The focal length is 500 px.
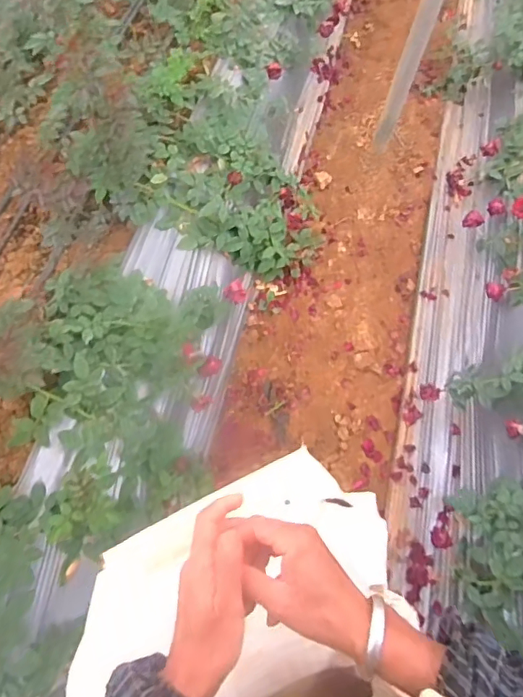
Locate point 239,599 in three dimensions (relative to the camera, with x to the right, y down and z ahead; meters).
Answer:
(-0.018, 0.185, 0.399)

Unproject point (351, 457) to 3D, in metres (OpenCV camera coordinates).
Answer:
(0.243, 0.289, 1.423)

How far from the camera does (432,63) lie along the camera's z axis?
1.977 m

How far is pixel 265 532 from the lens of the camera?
1.375 ft

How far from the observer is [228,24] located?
1.549 m

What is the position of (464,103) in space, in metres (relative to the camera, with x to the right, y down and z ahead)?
(0.809, -0.986, 1.941)

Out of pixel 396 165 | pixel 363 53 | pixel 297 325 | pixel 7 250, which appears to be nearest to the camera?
pixel 7 250

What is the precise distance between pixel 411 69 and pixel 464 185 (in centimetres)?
45.4

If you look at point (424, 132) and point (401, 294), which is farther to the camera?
point (424, 132)

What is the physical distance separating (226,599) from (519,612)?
39.47 inches

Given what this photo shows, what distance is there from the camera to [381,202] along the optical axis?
172.0 centimetres

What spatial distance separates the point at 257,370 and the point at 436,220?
83.1 centimetres

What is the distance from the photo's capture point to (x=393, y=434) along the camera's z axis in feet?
4.751

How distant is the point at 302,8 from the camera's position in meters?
1.698

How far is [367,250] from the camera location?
1.664 meters

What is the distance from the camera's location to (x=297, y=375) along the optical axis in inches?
59.05

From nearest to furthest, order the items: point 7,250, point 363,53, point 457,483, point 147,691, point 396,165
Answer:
point 147,691, point 7,250, point 457,483, point 396,165, point 363,53

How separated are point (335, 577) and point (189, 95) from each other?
1.404 m

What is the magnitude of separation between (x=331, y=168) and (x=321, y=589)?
63.89 inches

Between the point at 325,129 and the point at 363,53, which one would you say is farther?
the point at 363,53

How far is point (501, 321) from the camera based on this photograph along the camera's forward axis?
147.9cm

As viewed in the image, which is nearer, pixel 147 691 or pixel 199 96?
pixel 147 691

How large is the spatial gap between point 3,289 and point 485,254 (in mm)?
1402
